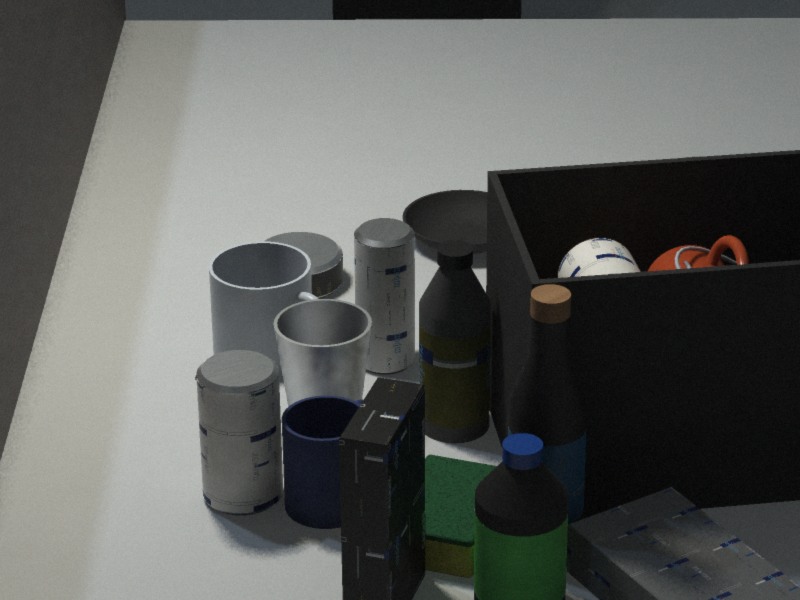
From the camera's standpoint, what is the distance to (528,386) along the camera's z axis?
1.827 m

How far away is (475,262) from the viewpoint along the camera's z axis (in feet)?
7.686

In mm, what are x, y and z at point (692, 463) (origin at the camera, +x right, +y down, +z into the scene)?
(235, 132, 1943)

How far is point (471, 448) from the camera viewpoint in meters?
2.048

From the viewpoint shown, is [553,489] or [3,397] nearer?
[553,489]

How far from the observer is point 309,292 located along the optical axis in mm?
2152

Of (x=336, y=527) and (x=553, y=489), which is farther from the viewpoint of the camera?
(x=336, y=527)

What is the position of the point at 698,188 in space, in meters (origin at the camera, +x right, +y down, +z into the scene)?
(0.253, -0.094, 2.044)

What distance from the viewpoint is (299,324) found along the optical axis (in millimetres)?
2068

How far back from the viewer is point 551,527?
5.858 feet

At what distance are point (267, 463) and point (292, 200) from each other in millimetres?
570

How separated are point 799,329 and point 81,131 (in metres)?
0.922

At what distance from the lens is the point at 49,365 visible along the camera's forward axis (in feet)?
7.138

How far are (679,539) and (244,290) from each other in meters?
0.479

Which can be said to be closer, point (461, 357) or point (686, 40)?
point (461, 357)

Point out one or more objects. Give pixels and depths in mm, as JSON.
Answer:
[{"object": "mug", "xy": [314, 458], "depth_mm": 1913}, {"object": "can", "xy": [240, 432], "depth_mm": 1919}]

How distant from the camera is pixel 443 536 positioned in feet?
6.139

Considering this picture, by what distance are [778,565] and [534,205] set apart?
36.7 cm
